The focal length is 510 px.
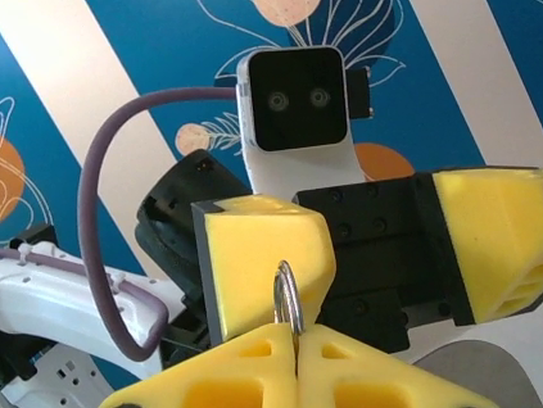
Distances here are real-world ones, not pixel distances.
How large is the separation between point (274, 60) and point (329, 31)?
0.558 metres

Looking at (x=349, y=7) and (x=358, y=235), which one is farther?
(x=349, y=7)

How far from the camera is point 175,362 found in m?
0.309

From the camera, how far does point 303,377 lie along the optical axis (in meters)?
0.073

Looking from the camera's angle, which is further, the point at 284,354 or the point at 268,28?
the point at 268,28

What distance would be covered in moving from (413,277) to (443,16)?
25.15 inches

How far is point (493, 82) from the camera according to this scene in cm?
74.7

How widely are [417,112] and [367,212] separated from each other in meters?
0.594

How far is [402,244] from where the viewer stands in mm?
202

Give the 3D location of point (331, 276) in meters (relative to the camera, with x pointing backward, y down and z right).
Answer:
(-0.123, 0.017, 0.015)

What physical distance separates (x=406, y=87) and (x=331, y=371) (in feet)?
2.364

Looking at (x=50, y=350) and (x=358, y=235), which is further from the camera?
(x=50, y=350)

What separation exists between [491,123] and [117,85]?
560 mm

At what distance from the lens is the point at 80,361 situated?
47.0 centimetres

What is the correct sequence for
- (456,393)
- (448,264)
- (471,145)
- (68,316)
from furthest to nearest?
(471,145) > (68,316) > (448,264) > (456,393)

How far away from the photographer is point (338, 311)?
19.0cm

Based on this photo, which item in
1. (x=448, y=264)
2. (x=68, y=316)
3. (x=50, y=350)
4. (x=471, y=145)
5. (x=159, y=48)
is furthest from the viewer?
(x=471, y=145)

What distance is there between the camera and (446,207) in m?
0.182

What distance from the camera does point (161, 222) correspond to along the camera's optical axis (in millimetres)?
274

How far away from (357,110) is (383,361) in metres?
0.154

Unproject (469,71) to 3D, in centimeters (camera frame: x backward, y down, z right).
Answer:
(-74.1, -20.2, 30.0)

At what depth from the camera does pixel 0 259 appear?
1.360 ft

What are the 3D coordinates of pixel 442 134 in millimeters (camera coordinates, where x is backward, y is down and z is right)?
(-756, -107, 261)
